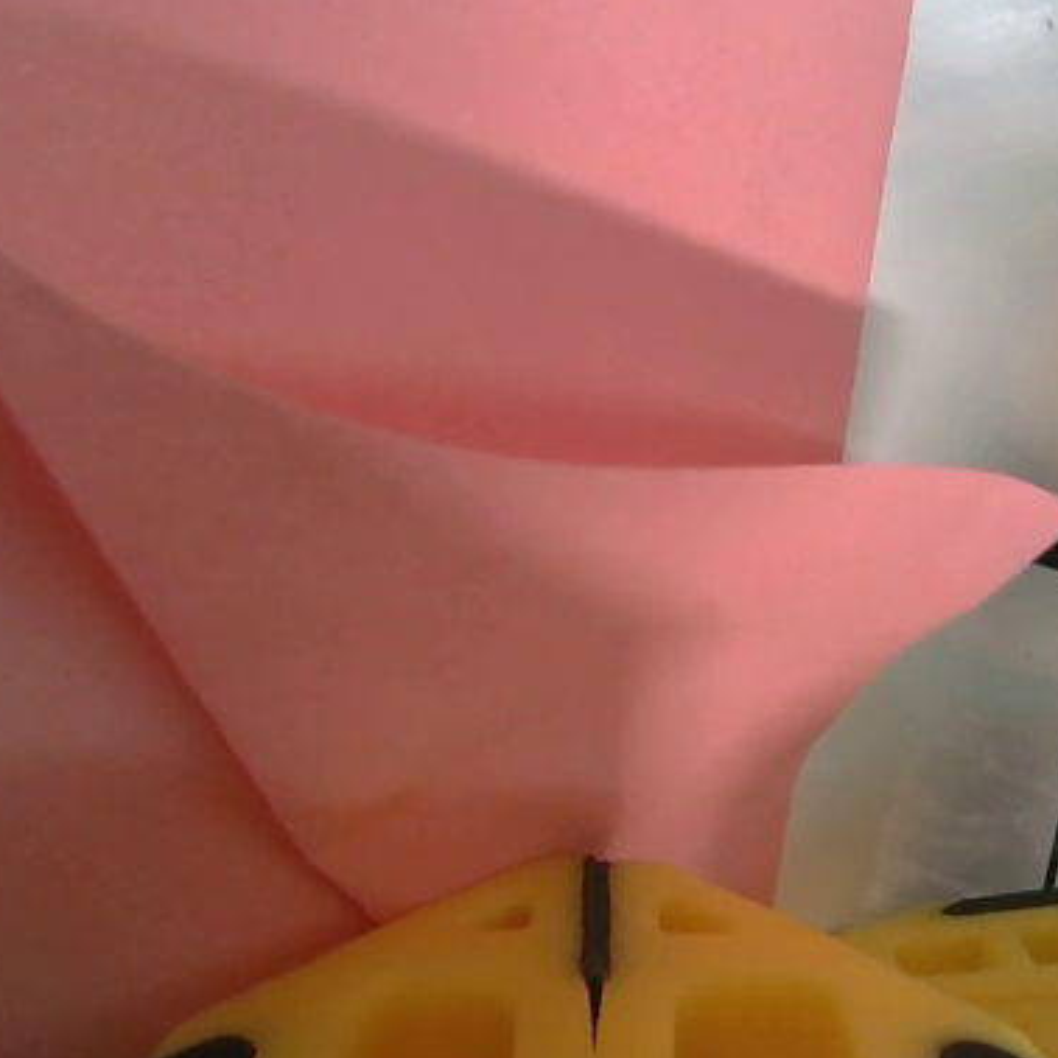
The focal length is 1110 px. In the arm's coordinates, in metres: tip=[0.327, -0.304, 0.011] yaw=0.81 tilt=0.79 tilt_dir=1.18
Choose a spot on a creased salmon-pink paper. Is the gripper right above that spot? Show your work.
Creased salmon-pink paper: pixel (278, 298)
Going straight down, the gripper lands at: (574, 903)
Error right in the picture ~ -0.026 m
Error up in the picture ~ 0.052 m
Picture right, in the arm's axes = (cos(yaw), sin(yaw)) = (cos(0.81), sin(0.81)) = (0.689, 0.724)
Picture up, in the arm's axes = (-sin(yaw), cos(yaw)) = (-0.724, 0.689)
Move = error right * picture right + error up * picture up = -0.026 * (0.689, 0.724) + 0.052 * (-0.724, 0.689) = (-0.056, 0.017) m
New position = tip + move = (0.327, -0.304) + (-0.056, 0.017) = (0.271, -0.287) m
Distance to move = sqrt((-0.056)**2 + 0.017**2) = 0.059 m
Lined up (within 0.02 m)? 0.059 >= 0.02, so no
